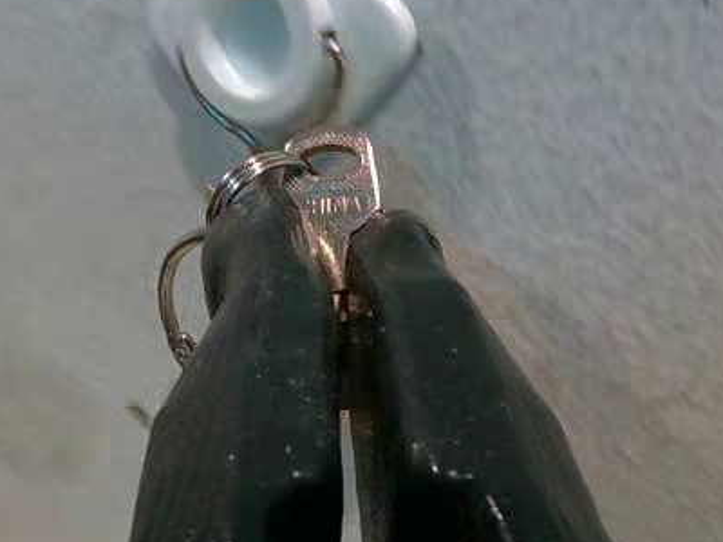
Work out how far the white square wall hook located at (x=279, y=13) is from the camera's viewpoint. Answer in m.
0.120

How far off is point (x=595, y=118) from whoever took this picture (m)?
0.109

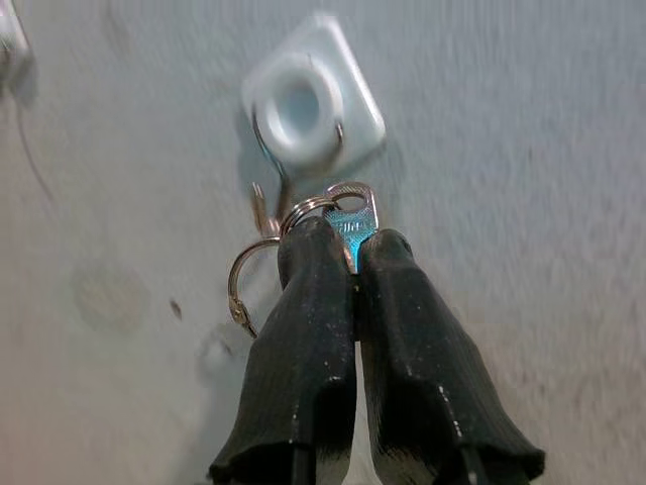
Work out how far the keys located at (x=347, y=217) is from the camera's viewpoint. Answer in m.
0.126

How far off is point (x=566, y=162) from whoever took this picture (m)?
0.100

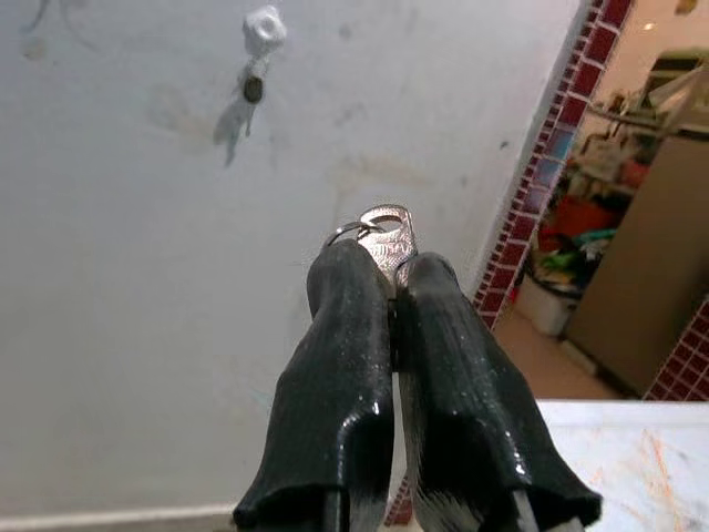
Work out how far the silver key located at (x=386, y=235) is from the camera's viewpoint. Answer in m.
0.117

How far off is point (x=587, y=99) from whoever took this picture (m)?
0.765

